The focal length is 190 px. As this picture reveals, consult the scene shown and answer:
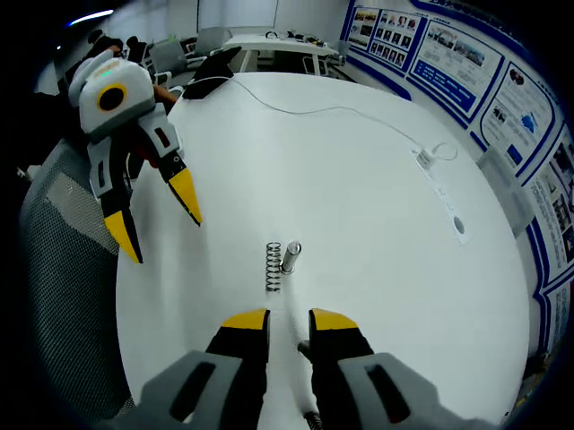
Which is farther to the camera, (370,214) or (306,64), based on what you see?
(306,64)

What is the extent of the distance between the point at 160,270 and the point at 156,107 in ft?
0.583

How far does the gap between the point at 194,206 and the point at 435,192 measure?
0.433 m

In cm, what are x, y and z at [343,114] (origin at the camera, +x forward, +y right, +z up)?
(40.8, 13.2, 27.0)

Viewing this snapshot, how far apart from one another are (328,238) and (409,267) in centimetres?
12.6

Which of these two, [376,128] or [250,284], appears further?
[376,128]

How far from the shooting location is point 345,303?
18.9cm

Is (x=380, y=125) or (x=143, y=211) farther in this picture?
(x=380, y=125)

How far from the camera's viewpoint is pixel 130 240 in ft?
0.377

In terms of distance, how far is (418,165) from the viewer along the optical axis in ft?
1.163

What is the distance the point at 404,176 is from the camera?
318mm

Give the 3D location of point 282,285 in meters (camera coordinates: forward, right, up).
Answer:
(0.191, -0.008, -0.067)

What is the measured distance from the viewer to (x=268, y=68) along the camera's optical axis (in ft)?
7.993

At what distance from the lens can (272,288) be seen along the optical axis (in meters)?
0.186

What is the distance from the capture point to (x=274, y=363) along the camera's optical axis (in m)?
0.148

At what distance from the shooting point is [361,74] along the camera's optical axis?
251.3 cm

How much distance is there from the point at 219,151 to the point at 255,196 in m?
0.113
